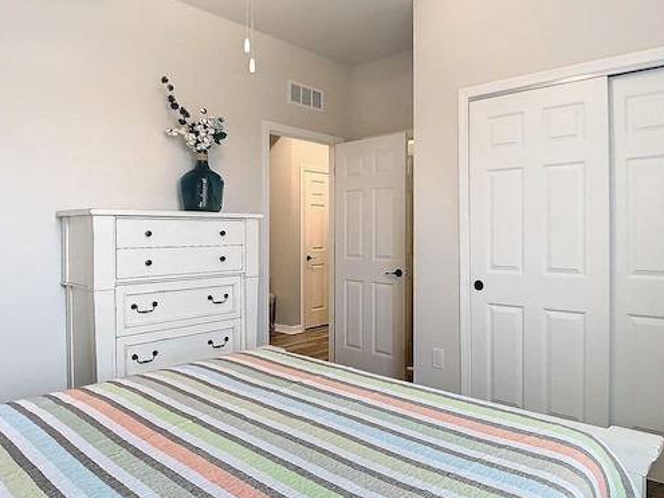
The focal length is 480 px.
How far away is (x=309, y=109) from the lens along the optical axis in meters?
4.03

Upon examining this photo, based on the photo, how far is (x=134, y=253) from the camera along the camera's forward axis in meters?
2.50

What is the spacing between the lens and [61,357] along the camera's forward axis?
269 cm

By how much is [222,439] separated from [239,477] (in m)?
0.18

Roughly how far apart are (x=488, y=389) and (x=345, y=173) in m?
2.08

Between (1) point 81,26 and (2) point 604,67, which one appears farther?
(1) point 81,26

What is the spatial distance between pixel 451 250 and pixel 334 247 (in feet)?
4.68

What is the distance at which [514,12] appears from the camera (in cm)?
259

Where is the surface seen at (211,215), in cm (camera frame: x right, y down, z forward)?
(-68, -19, 281)

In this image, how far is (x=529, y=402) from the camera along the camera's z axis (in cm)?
257

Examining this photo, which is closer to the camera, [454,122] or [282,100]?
[454,122]

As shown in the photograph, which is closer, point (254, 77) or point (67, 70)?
point (67, 70)

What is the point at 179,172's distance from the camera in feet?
10.5

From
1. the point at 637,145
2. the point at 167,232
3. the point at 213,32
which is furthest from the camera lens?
the point at 213,32

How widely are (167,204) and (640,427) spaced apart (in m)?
2.90

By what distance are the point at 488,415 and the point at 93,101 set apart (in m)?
2.68

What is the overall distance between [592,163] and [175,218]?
2.17 metres

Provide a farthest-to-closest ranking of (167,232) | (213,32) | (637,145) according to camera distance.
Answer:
1. (213,32)
2. (167,232)
3. (637,145)

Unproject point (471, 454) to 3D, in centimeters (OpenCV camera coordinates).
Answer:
(28, 41, 96)

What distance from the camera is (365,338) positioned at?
386cm

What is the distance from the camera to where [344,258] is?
403 cm

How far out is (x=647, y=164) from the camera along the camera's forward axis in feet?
7.23

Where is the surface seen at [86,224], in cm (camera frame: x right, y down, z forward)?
(-120, -12, 245)
